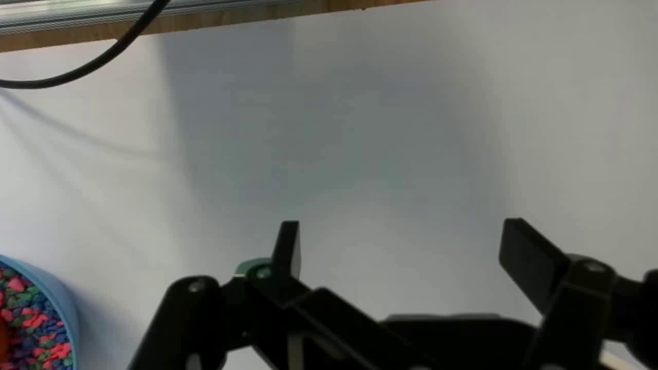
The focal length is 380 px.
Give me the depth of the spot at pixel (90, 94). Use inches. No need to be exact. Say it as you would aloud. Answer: Twelve inches
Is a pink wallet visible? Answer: Nope
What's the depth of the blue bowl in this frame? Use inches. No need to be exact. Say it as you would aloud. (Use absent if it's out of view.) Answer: Ten inches
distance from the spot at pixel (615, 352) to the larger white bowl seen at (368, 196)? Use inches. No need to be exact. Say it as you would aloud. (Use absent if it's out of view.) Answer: absent
